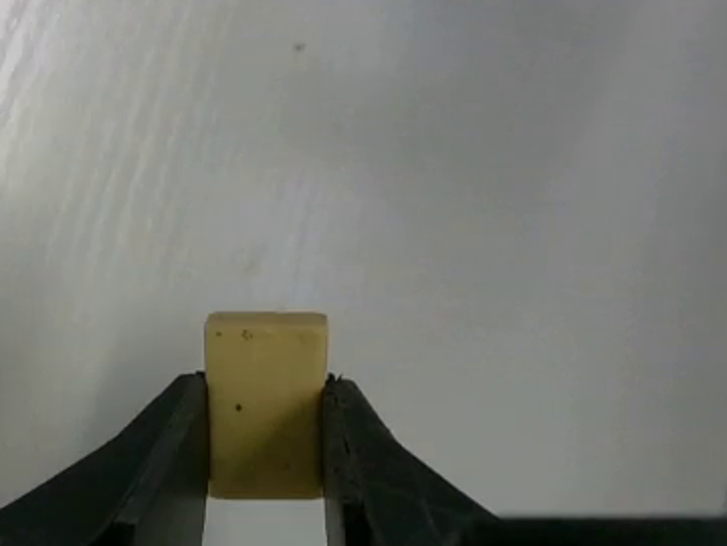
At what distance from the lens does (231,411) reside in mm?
141

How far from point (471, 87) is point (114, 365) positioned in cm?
13.7

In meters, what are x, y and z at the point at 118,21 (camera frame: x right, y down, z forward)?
(-0.062, -0.063, 0.195)

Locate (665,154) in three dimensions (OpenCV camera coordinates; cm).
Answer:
(10.8, -4.2, 29.5)

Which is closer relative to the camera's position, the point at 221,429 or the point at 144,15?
the point at 221,429

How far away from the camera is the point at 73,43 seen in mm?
190

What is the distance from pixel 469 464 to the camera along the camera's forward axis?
0.846 feet

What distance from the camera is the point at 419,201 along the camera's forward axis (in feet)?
0.797

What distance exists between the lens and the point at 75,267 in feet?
0.632

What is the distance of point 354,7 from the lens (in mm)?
229

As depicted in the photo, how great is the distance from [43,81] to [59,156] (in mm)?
18

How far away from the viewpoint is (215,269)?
0.211m

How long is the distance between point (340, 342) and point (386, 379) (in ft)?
0.066

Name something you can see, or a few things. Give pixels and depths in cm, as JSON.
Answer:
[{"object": "tan eraser block", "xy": [265, 354], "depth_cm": 13.9}]

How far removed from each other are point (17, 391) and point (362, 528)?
137mm

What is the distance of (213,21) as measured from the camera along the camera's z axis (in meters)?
0.208

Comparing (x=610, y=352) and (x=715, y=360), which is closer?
(x=610, y=352)

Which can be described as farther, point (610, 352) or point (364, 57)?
point (610, 352)
